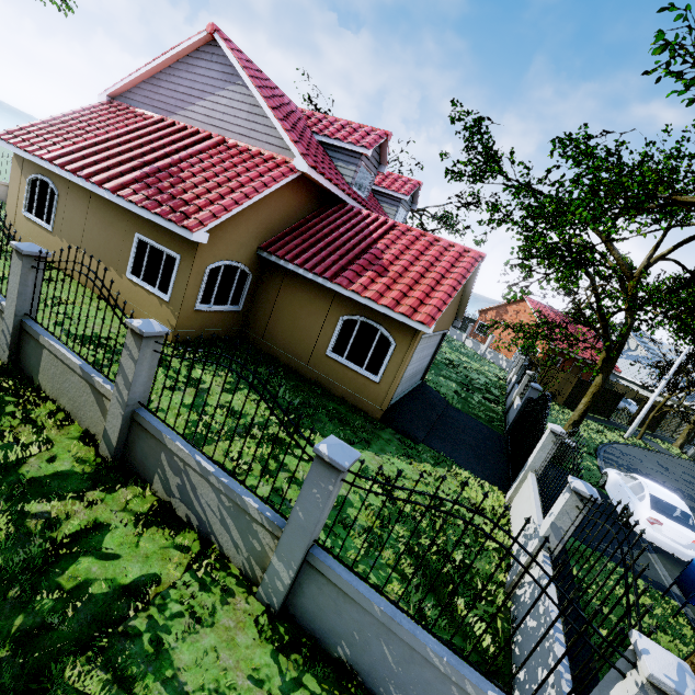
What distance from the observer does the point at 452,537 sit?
23.4ft

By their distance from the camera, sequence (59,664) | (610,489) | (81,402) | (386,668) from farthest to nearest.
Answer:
1. (610,489)
2. (81,402)
3. (386,668)
4. (59,664)

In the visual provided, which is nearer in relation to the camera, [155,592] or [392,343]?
[155,592]

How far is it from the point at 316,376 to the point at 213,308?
3956mm

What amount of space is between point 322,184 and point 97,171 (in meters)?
6.98

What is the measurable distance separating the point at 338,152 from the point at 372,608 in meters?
15.6

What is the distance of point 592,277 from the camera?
1349 centimetres

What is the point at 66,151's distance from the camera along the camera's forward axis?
1152cm

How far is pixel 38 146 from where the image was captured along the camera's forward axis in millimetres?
11823

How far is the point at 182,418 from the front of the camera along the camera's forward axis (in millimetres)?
7261

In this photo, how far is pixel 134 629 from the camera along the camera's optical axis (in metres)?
3.67

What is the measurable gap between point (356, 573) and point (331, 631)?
867 millimetres

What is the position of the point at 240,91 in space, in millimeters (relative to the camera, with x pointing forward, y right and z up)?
(12168, -3705, 8889)

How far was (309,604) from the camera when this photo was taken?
4281mm

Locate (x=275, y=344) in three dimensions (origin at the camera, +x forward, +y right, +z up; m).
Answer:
(12.31, -2.52, 0.10)

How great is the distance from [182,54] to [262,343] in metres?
11.2

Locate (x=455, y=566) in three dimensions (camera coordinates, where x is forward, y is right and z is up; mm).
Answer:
(6483, 1996, -4037)

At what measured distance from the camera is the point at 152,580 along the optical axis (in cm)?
419

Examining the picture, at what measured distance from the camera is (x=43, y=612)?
3.52 meters

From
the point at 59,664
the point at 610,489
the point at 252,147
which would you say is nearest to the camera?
the point at 59,664

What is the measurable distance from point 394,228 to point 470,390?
33.8 feet

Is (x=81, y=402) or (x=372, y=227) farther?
(x=372, y=227)

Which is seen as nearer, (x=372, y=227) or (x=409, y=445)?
(x=409, y=445)
